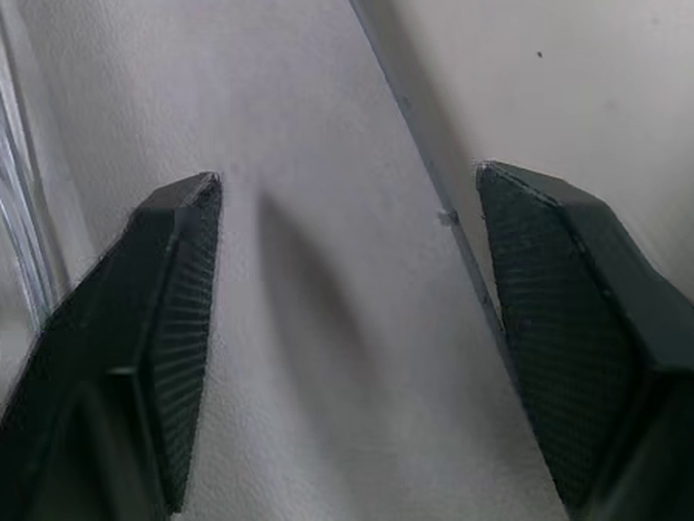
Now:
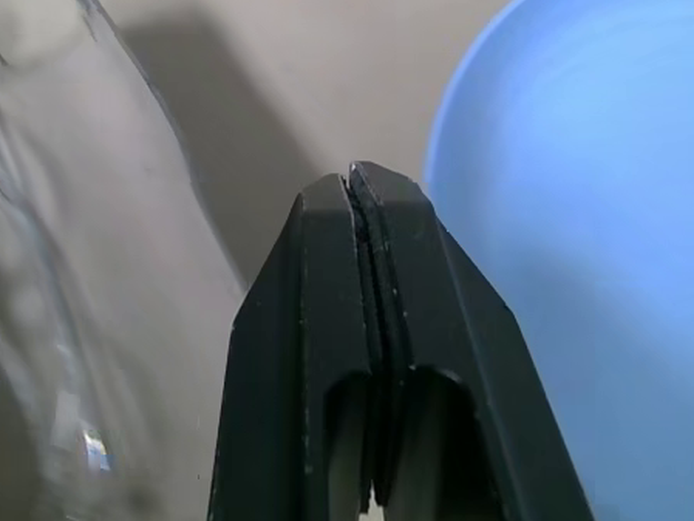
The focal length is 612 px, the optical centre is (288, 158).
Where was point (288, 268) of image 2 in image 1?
on the gripper
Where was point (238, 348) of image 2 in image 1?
on the gripper
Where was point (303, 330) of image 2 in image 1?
on the gripper
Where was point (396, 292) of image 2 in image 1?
on the gripper
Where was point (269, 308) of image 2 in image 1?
on the gripper
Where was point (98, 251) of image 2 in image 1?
hidden
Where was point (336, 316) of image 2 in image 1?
on the gripper
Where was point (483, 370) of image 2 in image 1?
on the gripper
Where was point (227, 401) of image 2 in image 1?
on the gripper
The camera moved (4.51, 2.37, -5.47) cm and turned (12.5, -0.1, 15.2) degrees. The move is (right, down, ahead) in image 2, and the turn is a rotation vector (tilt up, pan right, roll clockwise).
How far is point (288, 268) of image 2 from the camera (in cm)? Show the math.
Same point in image 1: it moves with the camera, so can't triangulate
Depth: about 7.3 cm
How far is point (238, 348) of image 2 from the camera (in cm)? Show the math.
Same point in image 1: it moves with the camera, so can't triangulate
Depth: about 6.3 cm
